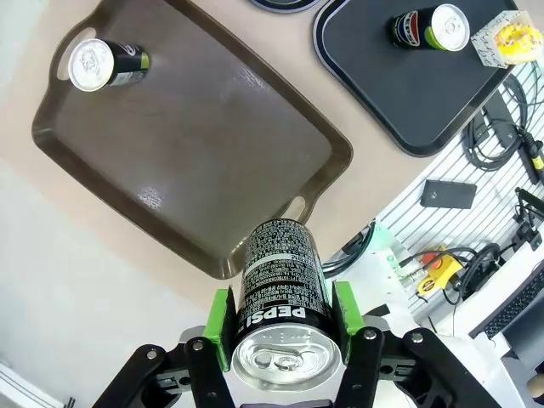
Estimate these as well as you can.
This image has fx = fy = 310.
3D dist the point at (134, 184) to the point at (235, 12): 0.270 metres
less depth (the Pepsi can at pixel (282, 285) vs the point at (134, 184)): The Pepsi can at pixel (282, 285)
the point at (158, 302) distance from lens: 0.522 metres
